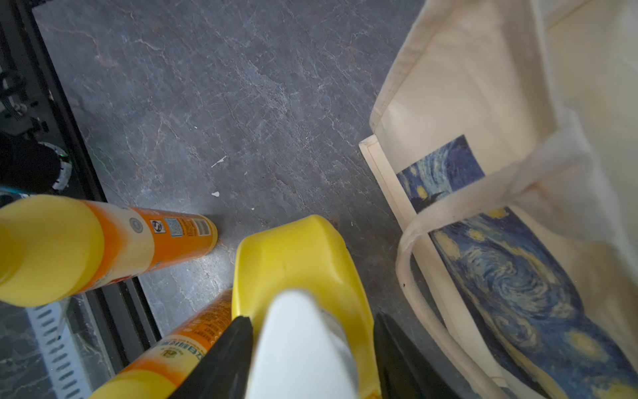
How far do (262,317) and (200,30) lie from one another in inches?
16.29

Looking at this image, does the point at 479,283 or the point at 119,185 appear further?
the point at 119,185

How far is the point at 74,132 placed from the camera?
317mm

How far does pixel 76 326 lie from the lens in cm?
28.6

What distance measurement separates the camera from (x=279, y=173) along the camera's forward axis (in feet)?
1.07

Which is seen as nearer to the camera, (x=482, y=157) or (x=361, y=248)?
(x=482, y=157)

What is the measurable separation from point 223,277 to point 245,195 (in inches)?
4.29

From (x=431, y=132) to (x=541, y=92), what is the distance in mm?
71

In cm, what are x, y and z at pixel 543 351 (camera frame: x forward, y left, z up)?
(17.8, -18.4, -11.4)

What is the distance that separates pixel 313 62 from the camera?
1.147 ft

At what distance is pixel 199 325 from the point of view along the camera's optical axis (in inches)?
7.17

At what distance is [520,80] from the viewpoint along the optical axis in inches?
3.75

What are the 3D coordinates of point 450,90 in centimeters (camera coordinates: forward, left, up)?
(13.2, -8.1, 5.9)

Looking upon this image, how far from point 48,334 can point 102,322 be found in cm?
6.4

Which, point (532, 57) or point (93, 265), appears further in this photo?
point (93, 265)

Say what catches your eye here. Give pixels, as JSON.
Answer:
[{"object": "white pump", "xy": [299, 352]}, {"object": "yellow plastic soap bottle", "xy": [297, 256]}]

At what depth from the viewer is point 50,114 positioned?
1.008 ft

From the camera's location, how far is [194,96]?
0.33m
